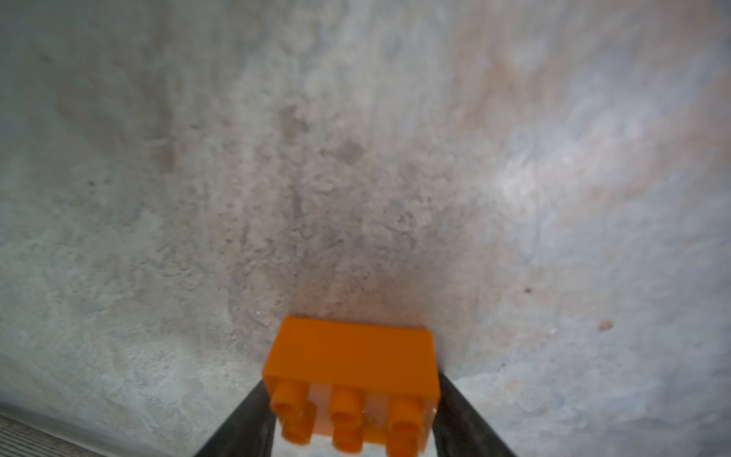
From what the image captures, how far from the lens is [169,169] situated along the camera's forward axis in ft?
0.207

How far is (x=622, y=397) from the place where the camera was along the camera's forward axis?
3.23 inches

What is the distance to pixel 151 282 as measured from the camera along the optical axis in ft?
0.286

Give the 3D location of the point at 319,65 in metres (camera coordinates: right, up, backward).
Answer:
(-0.007, 0.030, -0.047)

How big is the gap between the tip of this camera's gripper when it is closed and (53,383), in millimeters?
190

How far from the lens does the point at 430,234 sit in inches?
2.47

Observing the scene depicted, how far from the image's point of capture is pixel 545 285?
0.065 m

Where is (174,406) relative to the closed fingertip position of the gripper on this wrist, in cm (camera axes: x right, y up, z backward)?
(-10.0, -3.6, -4.5)

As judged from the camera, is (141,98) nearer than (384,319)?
Yes

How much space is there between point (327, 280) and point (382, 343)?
0.024 m

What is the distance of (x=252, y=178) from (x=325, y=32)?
3.3cm

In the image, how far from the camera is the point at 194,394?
0.424ft

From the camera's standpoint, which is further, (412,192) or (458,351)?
(458,351)

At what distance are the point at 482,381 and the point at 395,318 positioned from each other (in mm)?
41

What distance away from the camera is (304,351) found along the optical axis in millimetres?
74

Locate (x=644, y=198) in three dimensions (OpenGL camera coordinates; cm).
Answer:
(5.8, 0.8, -5.2)

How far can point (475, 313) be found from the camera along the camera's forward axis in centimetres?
7.4

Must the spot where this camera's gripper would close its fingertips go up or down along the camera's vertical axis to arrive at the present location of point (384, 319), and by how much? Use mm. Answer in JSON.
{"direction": "up", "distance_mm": 27}

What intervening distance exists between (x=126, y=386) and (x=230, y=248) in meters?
0.128

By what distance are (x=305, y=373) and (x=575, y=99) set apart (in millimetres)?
81

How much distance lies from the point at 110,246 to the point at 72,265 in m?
0.023

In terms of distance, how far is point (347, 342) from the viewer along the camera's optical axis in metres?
0.076

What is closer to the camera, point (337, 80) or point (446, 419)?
point (337, 80)

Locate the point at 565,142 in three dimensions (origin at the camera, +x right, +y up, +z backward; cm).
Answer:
(4.0, 1.7, -4.8)

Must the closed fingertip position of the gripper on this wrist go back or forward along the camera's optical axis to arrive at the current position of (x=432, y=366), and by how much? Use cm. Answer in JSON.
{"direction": "back", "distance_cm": 2.5}
